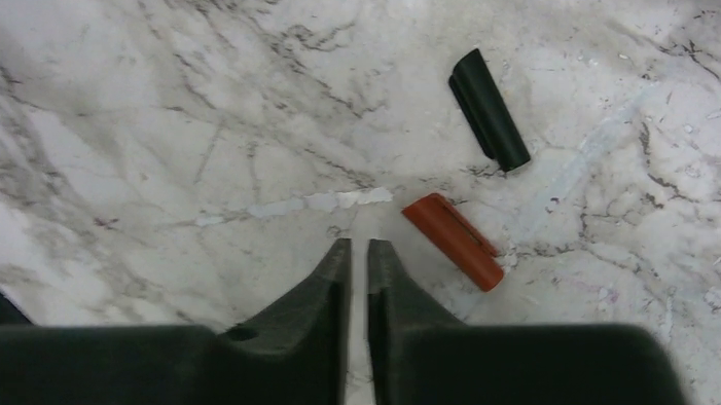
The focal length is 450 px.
After rotating the picture a whole turn, is the red-brown cap at pixel (x=429, y=213) on the left or right of the marble?
=> right
If a vertical crop line were drawn between the red-brown cap at pixel (x=429, y=213) and the marble, which side, left or right, should you keep to retain the red-brown cap at pixel (x=429, y=213)?
=> right
If you slide a card upward over the picture from the bottom, which of the red-brown cap at pixel (x=429, y=213) or the marble disappears later?
=> the marble
